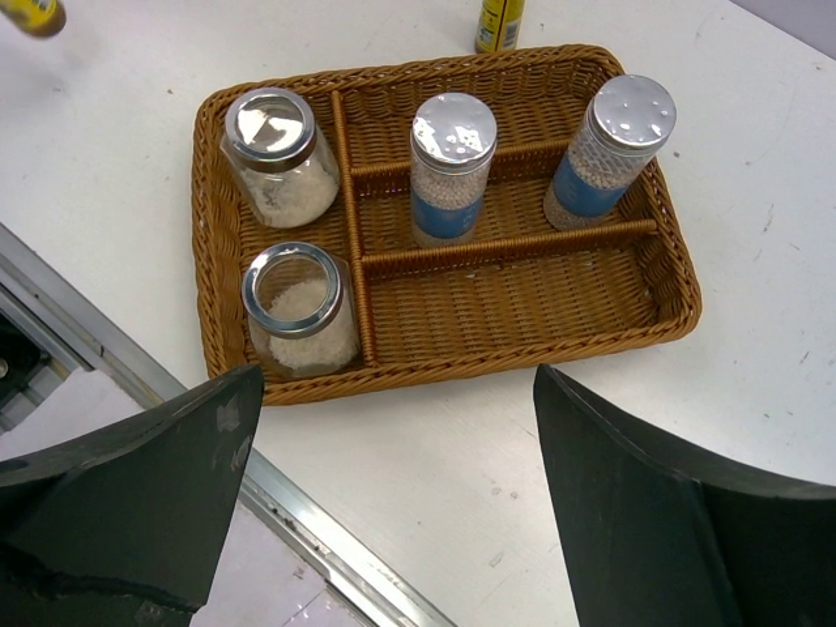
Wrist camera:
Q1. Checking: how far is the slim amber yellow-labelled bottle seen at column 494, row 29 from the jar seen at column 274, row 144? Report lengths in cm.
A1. 27.1 centimetres

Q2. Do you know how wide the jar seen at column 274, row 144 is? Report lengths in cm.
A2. 7.7 centimetres

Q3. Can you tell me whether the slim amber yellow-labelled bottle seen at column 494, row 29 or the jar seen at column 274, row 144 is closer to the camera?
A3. the jar

